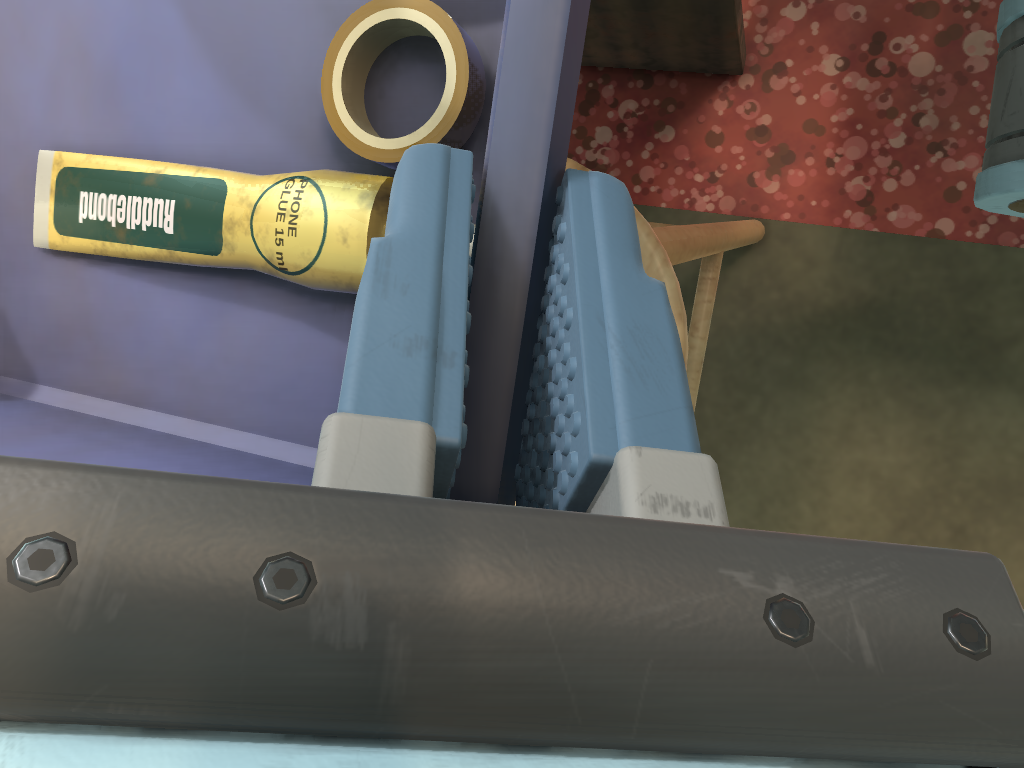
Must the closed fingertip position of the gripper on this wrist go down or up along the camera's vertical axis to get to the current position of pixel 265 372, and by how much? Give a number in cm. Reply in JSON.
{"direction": "down", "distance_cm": 1.9}

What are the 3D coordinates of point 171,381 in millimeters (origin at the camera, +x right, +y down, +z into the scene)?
(-89, -1, 205)

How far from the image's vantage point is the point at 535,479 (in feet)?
0.351

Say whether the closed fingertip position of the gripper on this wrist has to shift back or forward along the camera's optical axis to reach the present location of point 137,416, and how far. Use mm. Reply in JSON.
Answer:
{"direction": "forward", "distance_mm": 77}

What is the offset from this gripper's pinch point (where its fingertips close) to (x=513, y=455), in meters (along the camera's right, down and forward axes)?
(0.003, 0.033, -0.009)

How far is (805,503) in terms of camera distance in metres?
0.923

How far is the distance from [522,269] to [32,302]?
0.563 ft

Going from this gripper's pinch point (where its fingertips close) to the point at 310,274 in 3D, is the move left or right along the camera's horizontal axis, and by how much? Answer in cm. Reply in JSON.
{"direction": "left", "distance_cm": 4.2}

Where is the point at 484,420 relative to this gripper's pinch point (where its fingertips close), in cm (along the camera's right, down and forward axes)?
(-0.1, 2.7, -1.3)

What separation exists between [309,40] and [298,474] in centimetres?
10.3

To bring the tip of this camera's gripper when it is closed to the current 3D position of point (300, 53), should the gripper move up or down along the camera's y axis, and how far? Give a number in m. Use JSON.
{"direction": "up", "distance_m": 0.057}

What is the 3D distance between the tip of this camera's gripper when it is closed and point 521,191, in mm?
19

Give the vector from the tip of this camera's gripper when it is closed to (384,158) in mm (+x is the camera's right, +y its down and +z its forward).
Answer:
(-25, -27, 39)

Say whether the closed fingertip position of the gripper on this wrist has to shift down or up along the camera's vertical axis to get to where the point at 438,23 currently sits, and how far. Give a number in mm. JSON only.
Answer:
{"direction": "up", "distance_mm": 53}

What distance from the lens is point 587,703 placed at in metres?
0.061

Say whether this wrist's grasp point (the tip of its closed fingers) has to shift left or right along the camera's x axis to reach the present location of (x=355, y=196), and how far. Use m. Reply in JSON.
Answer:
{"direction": "left", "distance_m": 0.031}

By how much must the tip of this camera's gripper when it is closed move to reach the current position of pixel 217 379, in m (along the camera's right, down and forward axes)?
(-0.073, 0.021, 0.071)

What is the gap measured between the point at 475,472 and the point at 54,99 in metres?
0.176

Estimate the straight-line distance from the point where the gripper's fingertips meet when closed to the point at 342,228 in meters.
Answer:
0.050

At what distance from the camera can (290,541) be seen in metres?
0.064
